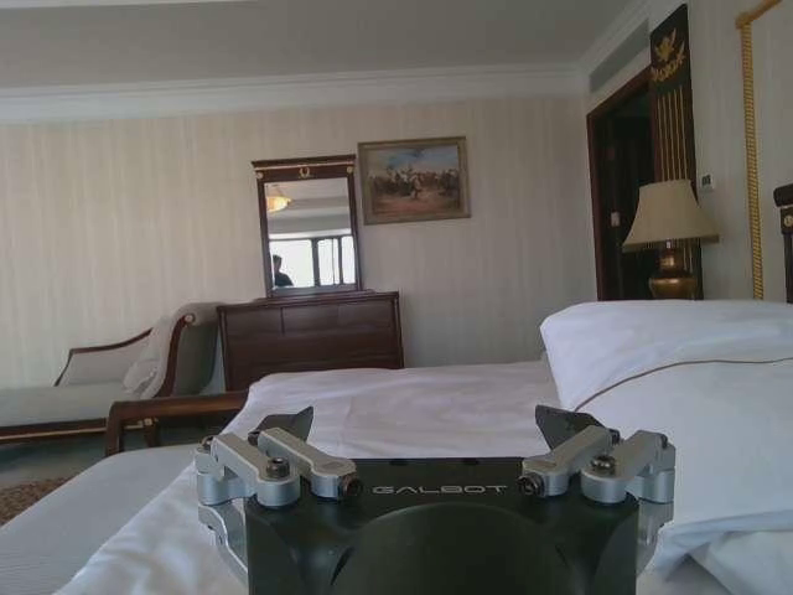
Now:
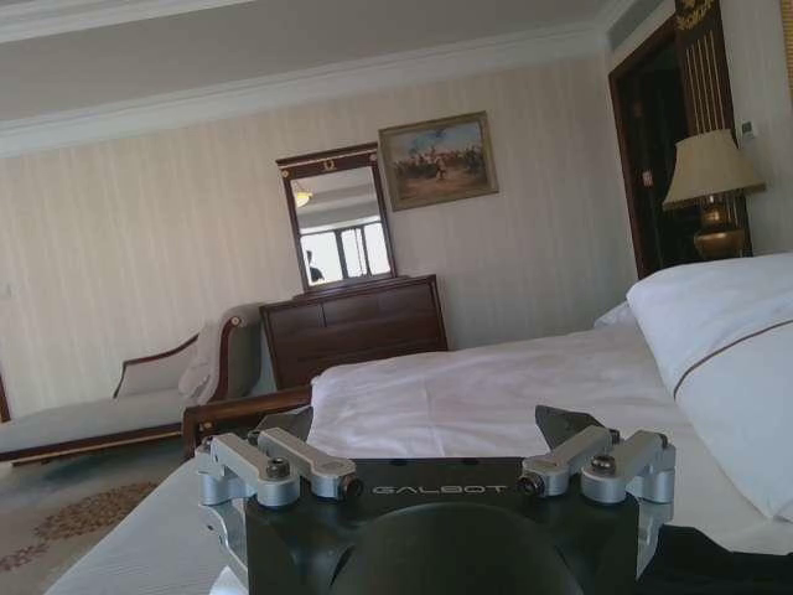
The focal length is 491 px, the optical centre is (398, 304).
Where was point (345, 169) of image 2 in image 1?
[320, 177]
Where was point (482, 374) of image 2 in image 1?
[412, 395]
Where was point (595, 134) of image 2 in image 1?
[569, 171]
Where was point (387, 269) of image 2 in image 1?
[352, 281]
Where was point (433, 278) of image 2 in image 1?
[395, 295]
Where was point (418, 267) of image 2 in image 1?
[383, 282]
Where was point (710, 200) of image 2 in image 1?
[667, 245]
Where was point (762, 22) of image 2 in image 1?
[725, 83]
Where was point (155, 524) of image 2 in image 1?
[49, 523]
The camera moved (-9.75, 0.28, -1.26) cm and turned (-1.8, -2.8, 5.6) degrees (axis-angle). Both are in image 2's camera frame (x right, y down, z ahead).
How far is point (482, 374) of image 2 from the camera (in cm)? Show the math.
Same point in image 1: (412, 395)
Lens distortion: small
With the camera's turn undone = (412, 395) rotated by (1.8, 2.8, -5.6) degrees = (444, 376)
Disparity in x = 444 − 482 = -38 px
Pixels from centre = 444 − 398 = 46 px
Depth = (focal length × move right − pixels from centre × move ahead) ÷ disparity = (491 × (-9.75) − 46 × (-1.26)) ÷ (-38) = (-4787.25 − (-57.96)) ÷ (-38) = -4729.29 ÷ (-38) = 124.5 cm
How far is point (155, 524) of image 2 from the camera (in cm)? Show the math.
Same point in image 1: (49, 523)
Lens distortion: small
With the camera's turn undone = (49, 523) rotated by (1.8, 2.8, -5.6) degrees = (109, 529)
Disparity in x = 109 − 155 = -46 px
Pixels from centre = 109 − 398 = -289 px
Depth = (focal length × move right − pixels from centre × move ahead) ÷ disparity = (491 × (-9.75) − (-289) × (-1.26)) ÷ (-46) = (-4787.25 − 364.14) ÷ (-46) = -5151.39 ÷ (-46) = 112.0 cm
